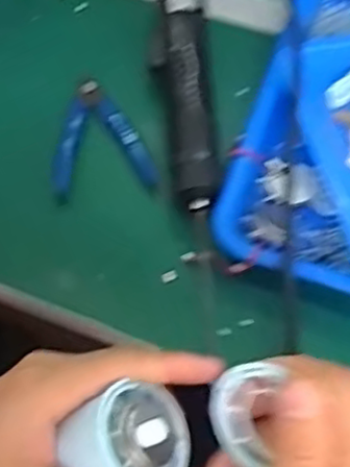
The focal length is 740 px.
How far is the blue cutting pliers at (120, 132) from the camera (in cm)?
55.8
